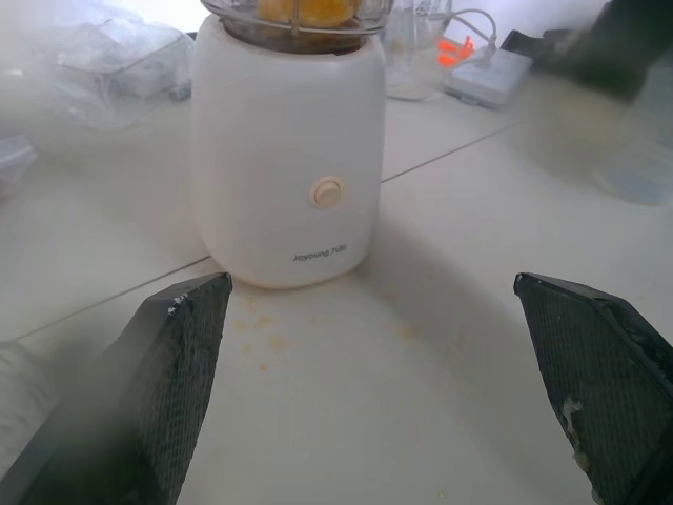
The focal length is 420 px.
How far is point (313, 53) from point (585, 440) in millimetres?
194

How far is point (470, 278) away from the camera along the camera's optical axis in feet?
1.037

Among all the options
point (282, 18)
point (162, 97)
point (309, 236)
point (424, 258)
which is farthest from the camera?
point (162, 97)

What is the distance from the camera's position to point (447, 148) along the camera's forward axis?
1.521 ft

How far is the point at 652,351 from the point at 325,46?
0.652 feet

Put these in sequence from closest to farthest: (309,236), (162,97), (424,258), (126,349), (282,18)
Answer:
(126,349) → (282,18) → (309,236) → (424,258) → (162,97)

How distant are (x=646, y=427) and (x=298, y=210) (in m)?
0.202

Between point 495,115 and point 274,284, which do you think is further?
point 495,115

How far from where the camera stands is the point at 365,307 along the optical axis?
282mm

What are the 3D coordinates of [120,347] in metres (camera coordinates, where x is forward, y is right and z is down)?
(0.061, -0.032, 0.014)

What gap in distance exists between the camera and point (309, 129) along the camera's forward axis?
0.215 m

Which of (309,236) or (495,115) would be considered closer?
(309,236)

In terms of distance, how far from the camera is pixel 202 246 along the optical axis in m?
0.309

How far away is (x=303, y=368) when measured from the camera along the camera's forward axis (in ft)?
0.787

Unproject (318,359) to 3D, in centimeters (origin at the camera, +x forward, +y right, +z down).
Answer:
(24.6, -1.1, 6.1)

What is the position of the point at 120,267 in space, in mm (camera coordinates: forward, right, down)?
(285, -148, 8)

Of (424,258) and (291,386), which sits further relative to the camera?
(424,258)

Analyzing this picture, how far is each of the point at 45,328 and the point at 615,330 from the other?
279 millimetres

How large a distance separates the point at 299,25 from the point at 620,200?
0.399 metres

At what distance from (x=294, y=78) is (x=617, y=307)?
0.571 ft

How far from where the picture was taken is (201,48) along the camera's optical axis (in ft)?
0.729

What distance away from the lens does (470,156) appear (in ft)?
1.503

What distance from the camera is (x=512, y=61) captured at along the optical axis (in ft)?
2.038
